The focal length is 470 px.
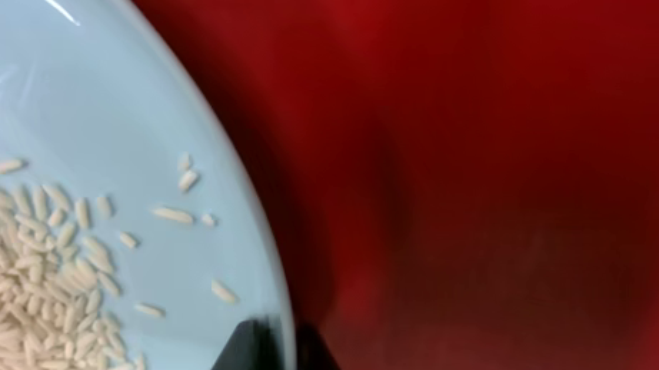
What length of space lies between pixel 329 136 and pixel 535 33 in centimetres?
3.6

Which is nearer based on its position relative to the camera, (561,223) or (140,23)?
(140,23)

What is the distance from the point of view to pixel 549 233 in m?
0.092

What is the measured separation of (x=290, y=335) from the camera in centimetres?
9.1

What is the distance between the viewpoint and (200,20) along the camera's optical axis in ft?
0.237

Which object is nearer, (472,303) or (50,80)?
(50,80)

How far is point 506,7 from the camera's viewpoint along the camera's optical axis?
7.4 centimetres

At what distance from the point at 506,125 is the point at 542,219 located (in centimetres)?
2.1

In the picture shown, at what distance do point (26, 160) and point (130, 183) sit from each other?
0.060ft

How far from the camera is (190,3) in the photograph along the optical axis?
0.234 feet

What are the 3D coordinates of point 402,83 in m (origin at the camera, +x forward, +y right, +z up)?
(0.079, 0.012, 0.017)

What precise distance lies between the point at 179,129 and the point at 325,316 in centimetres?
5.1

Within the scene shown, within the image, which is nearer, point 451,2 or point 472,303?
point 451,2

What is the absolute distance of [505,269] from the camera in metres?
0.096

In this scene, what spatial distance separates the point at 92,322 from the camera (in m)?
0.089

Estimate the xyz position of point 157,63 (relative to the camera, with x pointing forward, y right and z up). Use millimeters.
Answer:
(72, -28, 20)

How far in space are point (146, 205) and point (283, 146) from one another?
27 millimetres

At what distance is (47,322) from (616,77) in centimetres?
11.2

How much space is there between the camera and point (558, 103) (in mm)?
81

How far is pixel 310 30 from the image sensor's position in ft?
0.245

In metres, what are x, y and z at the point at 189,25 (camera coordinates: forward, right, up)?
(0.072, -0.022, 0.026)
